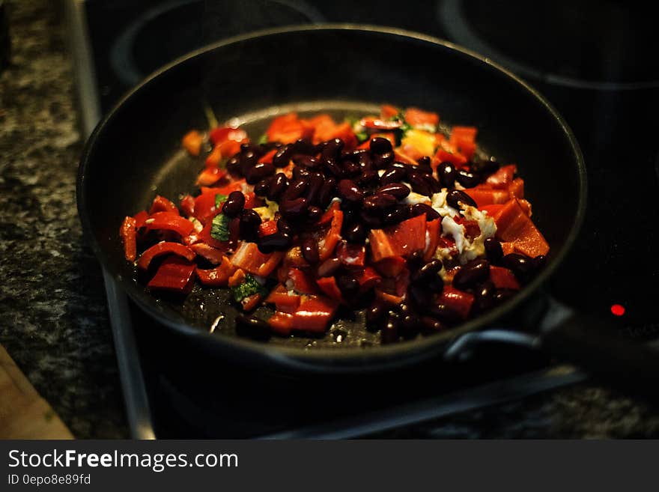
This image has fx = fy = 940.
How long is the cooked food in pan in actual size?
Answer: About 23.4 centimeters.
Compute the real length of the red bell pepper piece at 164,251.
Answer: Maybe 3.1 centimeters.
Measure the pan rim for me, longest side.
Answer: Somewhere around 23.9 centimeters.
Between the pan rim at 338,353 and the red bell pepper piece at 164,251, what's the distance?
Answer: Around 14.3 centimeters, point to point.
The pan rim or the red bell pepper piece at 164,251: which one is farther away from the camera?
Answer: The red bell pepper piece is deeper.
